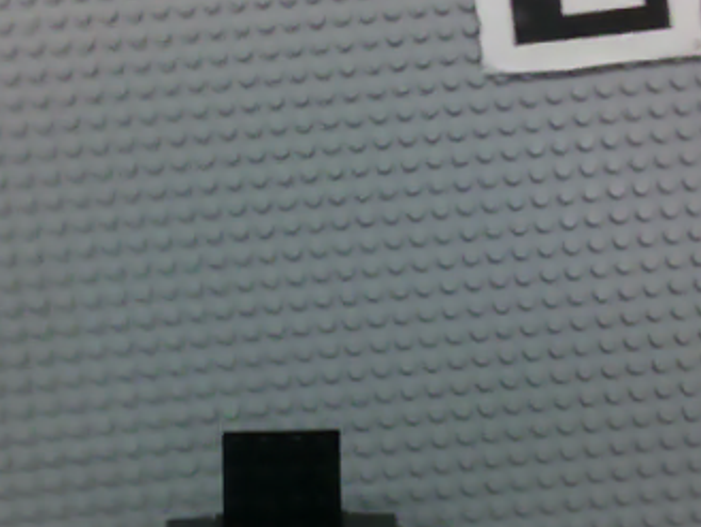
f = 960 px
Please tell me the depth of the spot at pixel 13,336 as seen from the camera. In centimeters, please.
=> 29.1 centimeters.
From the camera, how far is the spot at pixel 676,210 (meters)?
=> 0.313 meters.
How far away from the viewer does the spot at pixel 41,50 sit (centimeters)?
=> 29.3 centimeters.
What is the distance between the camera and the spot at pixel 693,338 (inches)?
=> 12.4 inches.
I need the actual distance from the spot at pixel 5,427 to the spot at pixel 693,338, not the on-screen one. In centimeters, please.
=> 21.8 centimeters.
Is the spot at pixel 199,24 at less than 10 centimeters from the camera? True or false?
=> False.
